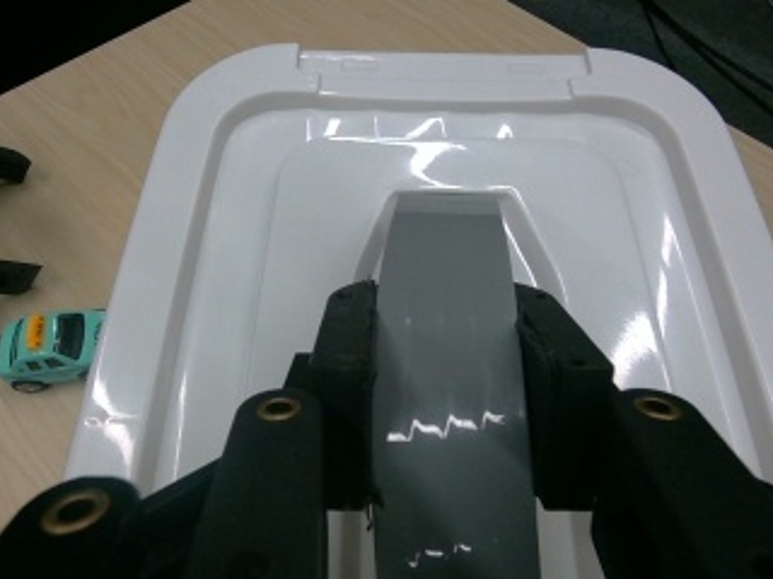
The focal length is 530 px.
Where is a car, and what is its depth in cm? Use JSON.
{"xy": [47, 343], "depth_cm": 27.3}
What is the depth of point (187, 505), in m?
0.065
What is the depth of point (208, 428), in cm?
11.5
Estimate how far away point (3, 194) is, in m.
0.367
